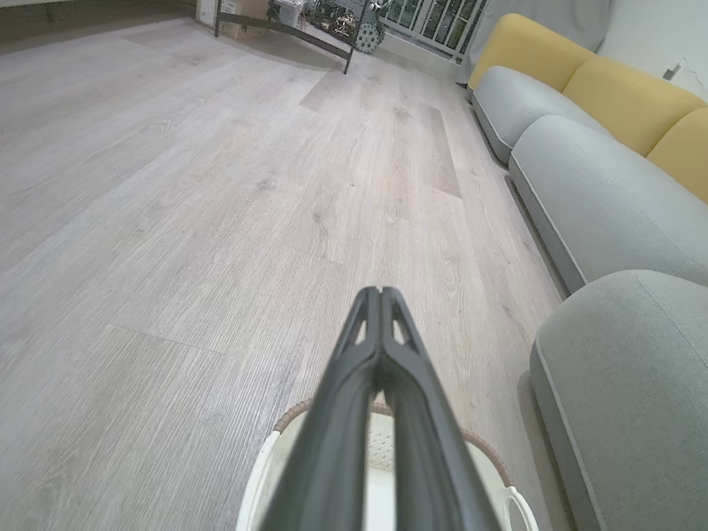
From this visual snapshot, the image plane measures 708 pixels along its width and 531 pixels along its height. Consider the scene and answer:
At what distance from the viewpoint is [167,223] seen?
78.4cm

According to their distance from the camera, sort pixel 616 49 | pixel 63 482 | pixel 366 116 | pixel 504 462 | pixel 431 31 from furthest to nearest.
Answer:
pixel 431 31, pixel 616 49, pixel 366 116, pixel 504 462, pixel 63 482

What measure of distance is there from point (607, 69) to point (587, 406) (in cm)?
236.9

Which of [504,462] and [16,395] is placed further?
[504,462]

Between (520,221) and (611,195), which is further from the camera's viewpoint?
(520,221)

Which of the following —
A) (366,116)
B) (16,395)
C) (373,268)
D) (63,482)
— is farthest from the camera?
(366,116)

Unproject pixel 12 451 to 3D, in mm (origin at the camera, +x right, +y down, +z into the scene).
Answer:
(-398, 218, 440)

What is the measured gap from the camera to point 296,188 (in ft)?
3.40

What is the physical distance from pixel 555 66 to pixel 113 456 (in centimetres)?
300.1

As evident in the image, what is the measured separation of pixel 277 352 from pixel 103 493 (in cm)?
28.1

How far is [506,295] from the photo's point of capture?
963mm

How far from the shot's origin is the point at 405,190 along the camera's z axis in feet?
4.06

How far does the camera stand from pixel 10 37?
118.5cm

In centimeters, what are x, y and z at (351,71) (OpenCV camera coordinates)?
(-1.9, -118.9, 217.5)

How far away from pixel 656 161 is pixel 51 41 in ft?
8.01

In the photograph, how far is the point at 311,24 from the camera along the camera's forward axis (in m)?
2.80

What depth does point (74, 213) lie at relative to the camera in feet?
2.40

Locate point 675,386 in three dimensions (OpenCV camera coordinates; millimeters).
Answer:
(402, 153, 410)

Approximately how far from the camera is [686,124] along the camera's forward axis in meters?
1.38

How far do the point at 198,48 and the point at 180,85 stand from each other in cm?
49.0

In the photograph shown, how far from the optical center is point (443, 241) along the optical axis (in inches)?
42.10

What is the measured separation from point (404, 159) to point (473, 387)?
1008mm

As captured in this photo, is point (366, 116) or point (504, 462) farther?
point (366, 116)
